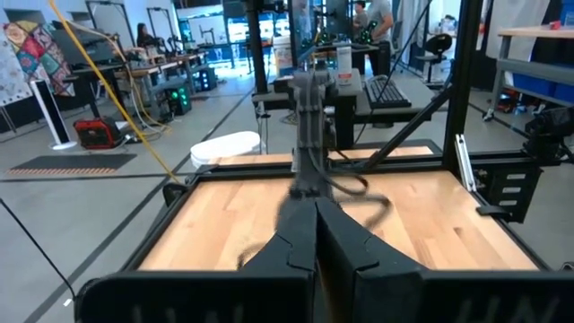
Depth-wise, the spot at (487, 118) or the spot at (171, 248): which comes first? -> the spot at (171, 248)
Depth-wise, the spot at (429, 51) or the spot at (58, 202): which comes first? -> the spot at (58, 202)
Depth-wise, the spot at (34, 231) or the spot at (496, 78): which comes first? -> the spot at (34, 231)
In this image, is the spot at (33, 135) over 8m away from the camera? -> no
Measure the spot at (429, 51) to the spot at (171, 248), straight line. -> 4.67m
